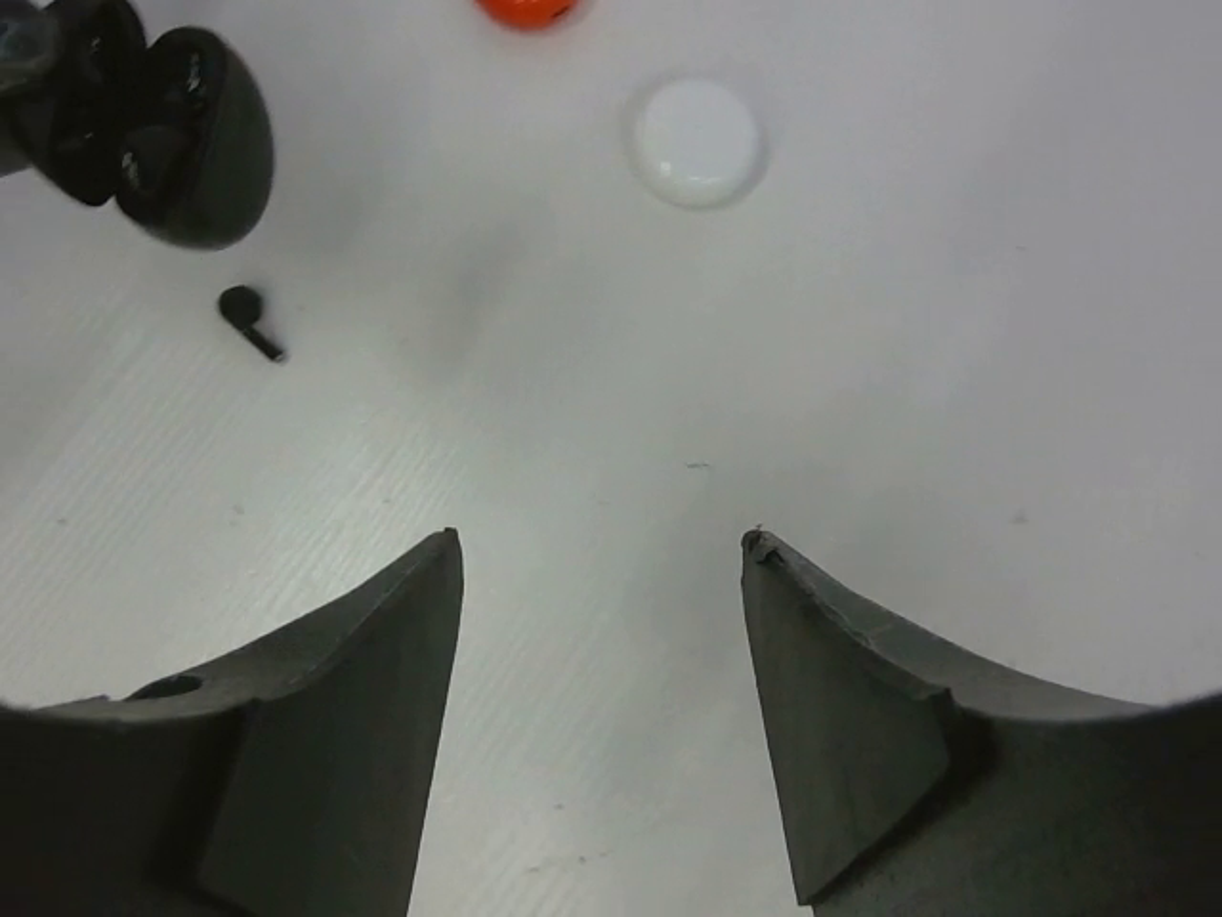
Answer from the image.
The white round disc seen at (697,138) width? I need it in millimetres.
50 millimetres or so.
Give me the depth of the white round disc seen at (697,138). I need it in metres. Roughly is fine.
I'd say 0.28 metres.
